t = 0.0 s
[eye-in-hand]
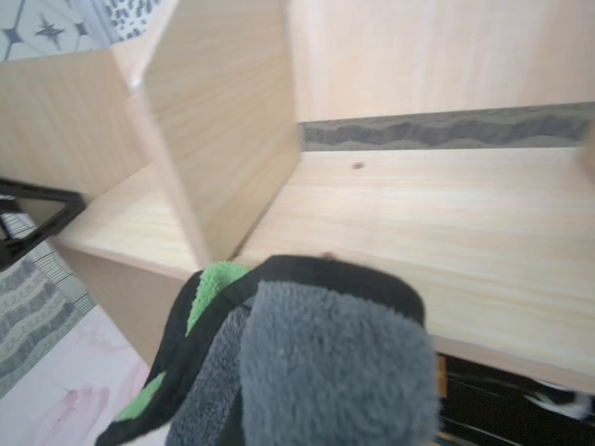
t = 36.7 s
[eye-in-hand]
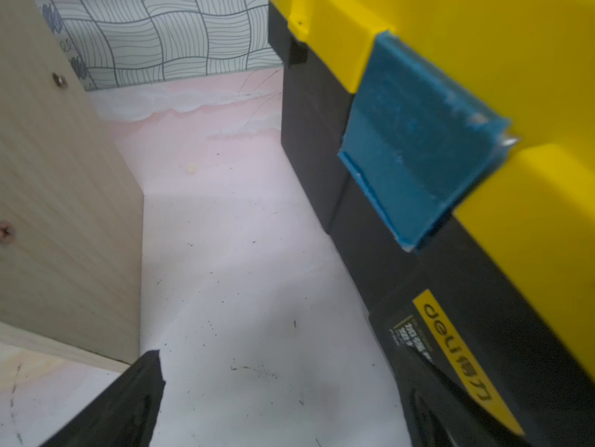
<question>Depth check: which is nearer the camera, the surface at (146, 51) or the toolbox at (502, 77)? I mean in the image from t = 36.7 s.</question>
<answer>toolbox at (502, 77)</answer>
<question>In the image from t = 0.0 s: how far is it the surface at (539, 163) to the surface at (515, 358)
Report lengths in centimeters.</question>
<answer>14.0</answer>
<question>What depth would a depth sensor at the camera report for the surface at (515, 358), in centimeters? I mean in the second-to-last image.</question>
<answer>9.4</answer>
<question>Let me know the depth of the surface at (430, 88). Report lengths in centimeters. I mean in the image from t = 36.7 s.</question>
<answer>8.8</answer>
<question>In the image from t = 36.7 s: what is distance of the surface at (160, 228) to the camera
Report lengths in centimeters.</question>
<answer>22.0</answer>
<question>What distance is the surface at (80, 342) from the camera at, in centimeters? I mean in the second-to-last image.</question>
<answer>42.2</answer>
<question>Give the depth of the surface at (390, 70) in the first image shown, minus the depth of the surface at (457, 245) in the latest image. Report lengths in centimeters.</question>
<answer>8.5</answer>
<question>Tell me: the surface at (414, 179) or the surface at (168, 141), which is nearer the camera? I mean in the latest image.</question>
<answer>surface at (414, 179)</answer>
